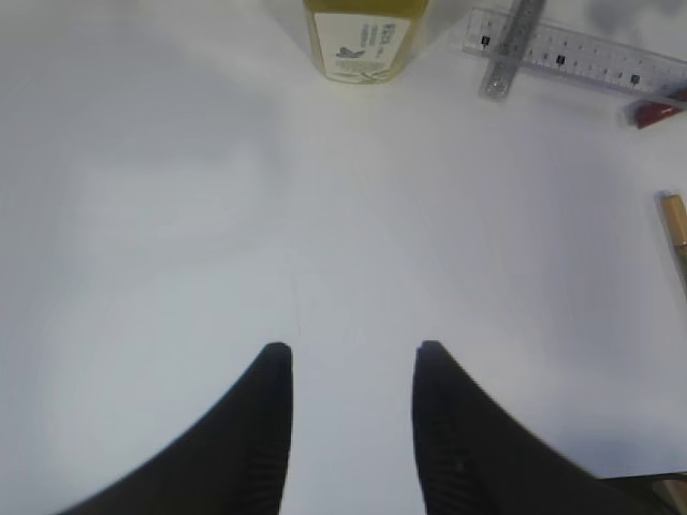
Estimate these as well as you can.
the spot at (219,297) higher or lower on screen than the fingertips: Higher.
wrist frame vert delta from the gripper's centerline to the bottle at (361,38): Up: 7.2 centimetres.
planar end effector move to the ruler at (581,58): Right: 15.5 centimetres; up: 5.8 centimetres.
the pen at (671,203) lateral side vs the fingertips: Right.
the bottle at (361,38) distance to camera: 26.2 centimetres.
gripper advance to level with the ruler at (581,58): 27.6 centimetres.
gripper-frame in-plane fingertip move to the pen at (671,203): Right: 21.3 centimetres; down: 3.1 centimetres.
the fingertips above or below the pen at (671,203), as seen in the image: Below.
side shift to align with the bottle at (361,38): Right: 0.5 centimetres.
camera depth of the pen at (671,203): 35.2 centimetres.
